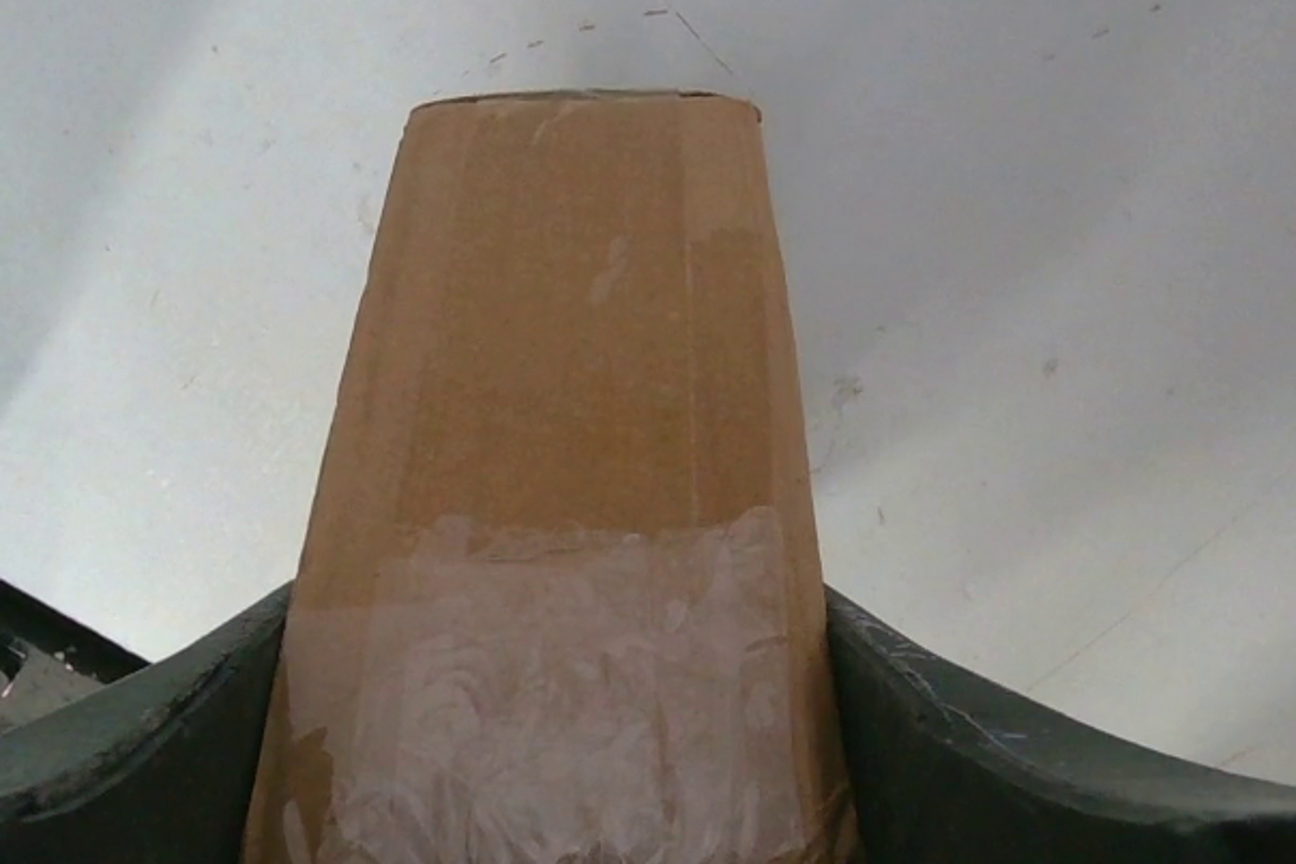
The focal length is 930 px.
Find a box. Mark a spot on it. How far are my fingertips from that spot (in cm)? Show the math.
Where the fingertips would meet: pixel (553, 603), depth ≈ 14.9 cm
Box: pixel (552, 817), depth ≈ 10.7 cm
Ahead = object depth - fingertip depth = 10.7 - 14.9 = -4.2 cm
Right of the fingertips ≈ 0.1 cm
Down from the fingertips ≈ 2.0 cm
Total distance = √(ahead² + right² + down²) = √((-4.2)² + 0.1² + 2.0²) = 4.7 cm
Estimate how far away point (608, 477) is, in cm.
13.1
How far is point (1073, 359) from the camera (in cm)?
31.7
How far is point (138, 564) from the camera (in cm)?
35.1
